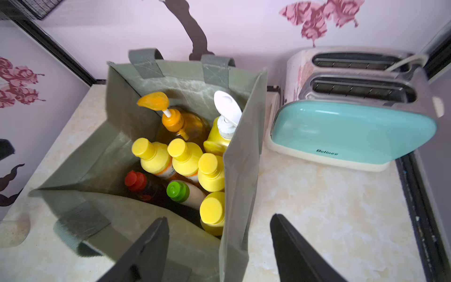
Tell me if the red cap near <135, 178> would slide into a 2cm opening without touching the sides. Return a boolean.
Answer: False
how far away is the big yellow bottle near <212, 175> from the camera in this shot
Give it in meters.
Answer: 0.221m.
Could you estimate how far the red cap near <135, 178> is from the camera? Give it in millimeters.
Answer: Estimated at 263mm.
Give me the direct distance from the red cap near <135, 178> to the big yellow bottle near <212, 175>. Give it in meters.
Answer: Roughly 0.137m.
